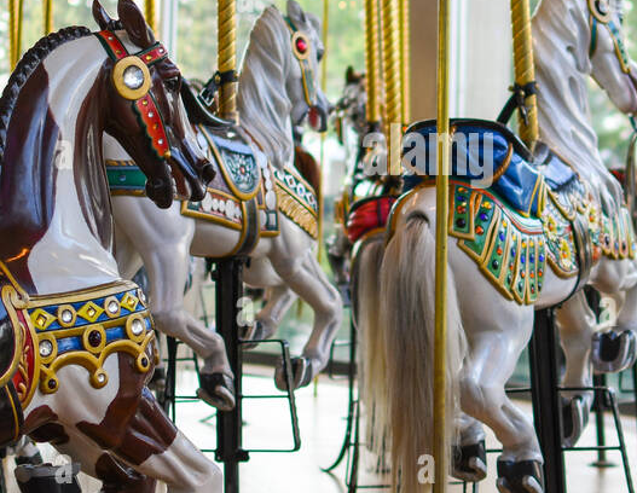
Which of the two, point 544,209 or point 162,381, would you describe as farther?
point 162,381

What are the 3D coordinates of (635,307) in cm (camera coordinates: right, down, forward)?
(117, 23, 534)

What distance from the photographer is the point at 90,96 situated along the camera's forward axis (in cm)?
281

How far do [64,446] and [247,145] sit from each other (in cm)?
224

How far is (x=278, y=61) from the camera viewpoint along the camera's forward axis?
211 inches

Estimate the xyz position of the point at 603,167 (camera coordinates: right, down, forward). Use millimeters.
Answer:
(897, -249, 4562)

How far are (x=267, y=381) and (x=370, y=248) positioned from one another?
5.85 metres

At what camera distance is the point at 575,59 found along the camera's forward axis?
177 inches

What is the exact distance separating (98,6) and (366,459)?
444cm

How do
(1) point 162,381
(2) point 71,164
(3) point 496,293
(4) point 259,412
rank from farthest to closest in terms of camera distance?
(4) point 259,412
(1) point 162,381
(3) point 496,293
(2) point 71,164

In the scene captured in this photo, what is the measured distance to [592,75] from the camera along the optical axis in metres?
4.77

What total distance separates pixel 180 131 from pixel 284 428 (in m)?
6.37

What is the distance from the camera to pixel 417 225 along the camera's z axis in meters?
3.84

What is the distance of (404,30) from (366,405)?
1603mm

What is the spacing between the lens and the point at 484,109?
10.7 metres

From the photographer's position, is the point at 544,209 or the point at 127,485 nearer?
the point at 127,485

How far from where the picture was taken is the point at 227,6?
14.6 feet

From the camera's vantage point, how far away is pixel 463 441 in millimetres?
3766

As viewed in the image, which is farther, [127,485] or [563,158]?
[563,158]

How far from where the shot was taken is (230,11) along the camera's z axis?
14.6ft

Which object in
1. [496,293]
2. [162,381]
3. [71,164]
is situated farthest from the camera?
[162,381]

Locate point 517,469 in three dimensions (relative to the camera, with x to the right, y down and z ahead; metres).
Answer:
(0.52, 0.58, 3.82)

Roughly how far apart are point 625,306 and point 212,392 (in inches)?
69.2
